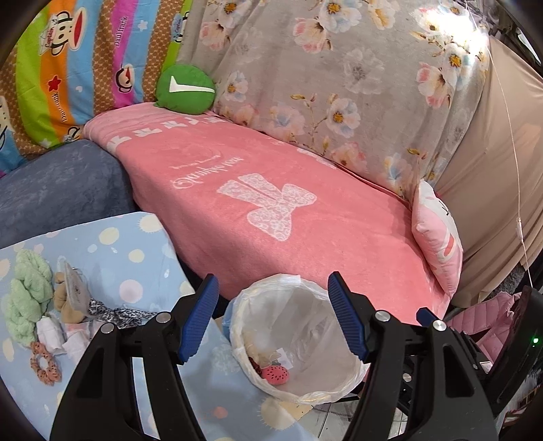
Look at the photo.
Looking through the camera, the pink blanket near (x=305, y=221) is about 53 cm away.
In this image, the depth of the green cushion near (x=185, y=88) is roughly 89 cm.
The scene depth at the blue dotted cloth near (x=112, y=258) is 31 cm.
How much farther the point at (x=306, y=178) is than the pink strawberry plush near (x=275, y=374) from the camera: 31 cm.
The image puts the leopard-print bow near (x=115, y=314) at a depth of 21 cm.
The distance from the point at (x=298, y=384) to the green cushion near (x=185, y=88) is 132 cm.
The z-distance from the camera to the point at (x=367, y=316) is 8 cm.
